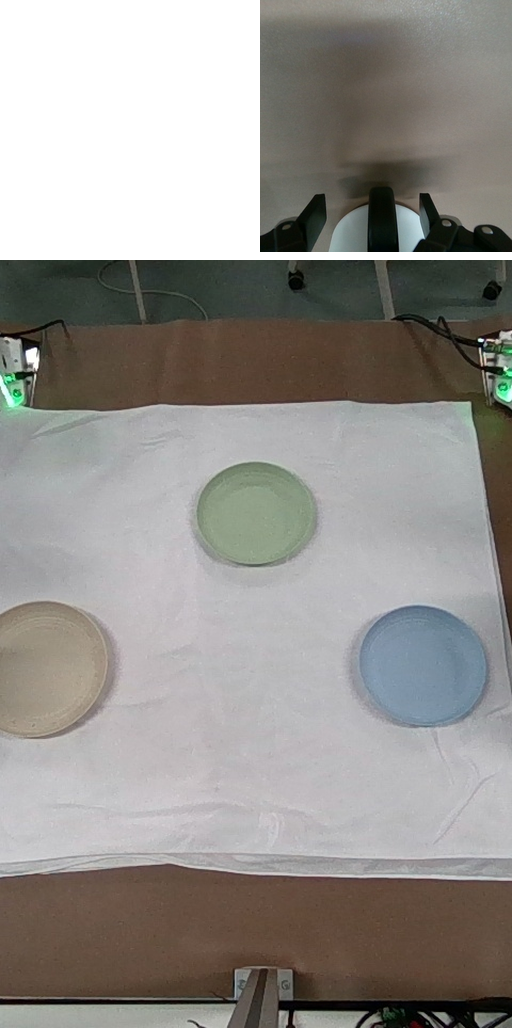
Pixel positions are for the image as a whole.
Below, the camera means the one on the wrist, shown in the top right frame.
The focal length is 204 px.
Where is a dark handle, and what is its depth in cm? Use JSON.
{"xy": [383, 220], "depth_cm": 11.9}
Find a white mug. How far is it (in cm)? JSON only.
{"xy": [348, 231], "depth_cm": 15.4}
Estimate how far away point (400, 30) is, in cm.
12.5
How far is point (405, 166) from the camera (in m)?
0.165
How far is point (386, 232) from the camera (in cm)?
11.4
